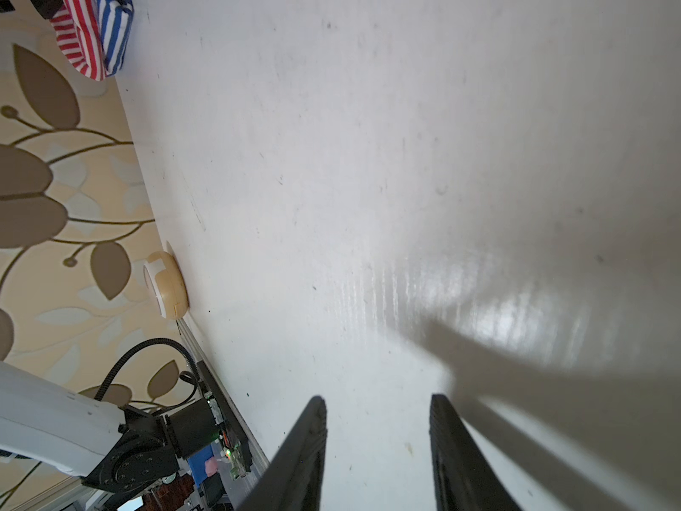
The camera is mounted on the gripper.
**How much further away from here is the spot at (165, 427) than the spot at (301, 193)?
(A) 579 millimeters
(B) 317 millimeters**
B

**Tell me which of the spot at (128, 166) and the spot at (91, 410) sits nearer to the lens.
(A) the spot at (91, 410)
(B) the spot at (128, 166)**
A

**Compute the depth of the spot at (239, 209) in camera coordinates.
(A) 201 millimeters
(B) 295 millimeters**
A

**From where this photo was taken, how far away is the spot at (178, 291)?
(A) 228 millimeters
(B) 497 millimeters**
B

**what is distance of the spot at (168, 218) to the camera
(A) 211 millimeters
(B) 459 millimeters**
B

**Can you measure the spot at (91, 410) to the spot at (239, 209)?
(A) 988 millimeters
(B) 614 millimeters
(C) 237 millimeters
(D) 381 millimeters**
D

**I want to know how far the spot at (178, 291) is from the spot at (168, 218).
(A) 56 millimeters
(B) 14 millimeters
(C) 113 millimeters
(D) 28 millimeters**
C

